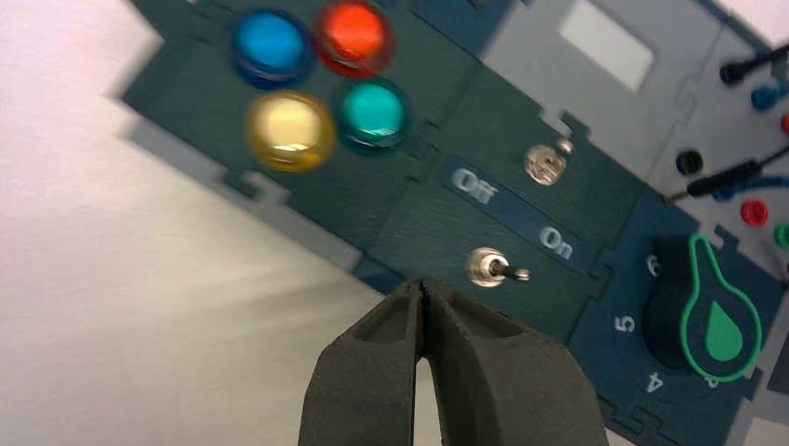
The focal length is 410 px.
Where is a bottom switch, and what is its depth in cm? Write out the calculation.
Position in the image: (485, 268)
Edge pixels: (498, 251), (498, 284)
Apparent size = 284 - 251 = 33 px
True size ≈ 1.5 cm
Depth = focal length · true size / apparent size = 410 · 1.5 / 33 = 18.6 cm
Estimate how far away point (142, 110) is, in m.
0.151
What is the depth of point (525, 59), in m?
0.185
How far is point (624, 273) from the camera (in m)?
0.190
